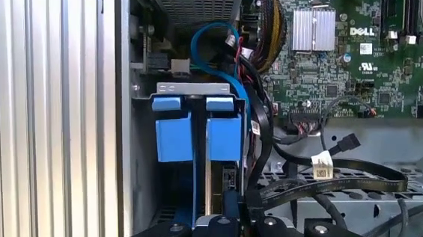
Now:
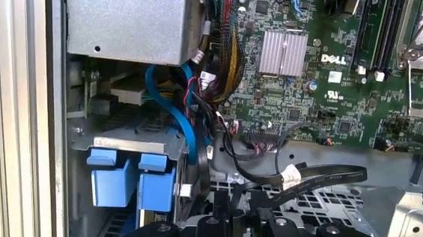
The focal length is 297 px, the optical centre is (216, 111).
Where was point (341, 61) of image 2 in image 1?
[370, 33]
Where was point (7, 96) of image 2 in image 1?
[40, 105]
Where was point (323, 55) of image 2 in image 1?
[351, 29]
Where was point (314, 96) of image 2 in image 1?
[349, 70]
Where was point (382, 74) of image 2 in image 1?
[414, 37]
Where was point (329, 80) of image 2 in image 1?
[361, 52]
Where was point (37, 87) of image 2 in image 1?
[71, 94]
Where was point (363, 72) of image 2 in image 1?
[395, 37]
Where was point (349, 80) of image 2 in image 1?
[380, 50]
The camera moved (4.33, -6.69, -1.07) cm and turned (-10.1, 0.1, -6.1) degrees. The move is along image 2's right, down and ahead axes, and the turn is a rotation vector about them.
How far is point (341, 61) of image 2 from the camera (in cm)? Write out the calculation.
Match in image 1: (370, 33)
Lens distortion: small
Without the rotation = (370, 33) rotated by (10.1, -0.1, 6.1) degrees = (389, -8)
Disparity in y = -8 - 61 = -69 px
Pixels from centre = -8 - 111 = -119 px
Depth = (focal length * move down - pixels from centre * move ahead) / disparity = (297 * (-6.69) - (-119) * (-1.07)) / (-69) = (-1986.93 - 127.33) / (-69) = -2114.26 / (-69) = 30.6 cm
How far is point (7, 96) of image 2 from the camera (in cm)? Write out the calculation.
Match in image 1: (40, 105)
Lens distortion: small
Without the rotation = (40, 105) rotated by (10.1, -0.1, 6.1) degrees = (39, 33)
Disparity in y = 33 - 96 = -63 px
Pixels from centre = 33 - 111 = -78 px
Depth = (focal length * move down - pixels from centre * move ahead) / disparity = (297 * (-6.69) - (-78) * (-1.07)) / (-63) = (-1986.93 - 83.46) / (-63) = -2070.39 / (-63) = 32.9 cm
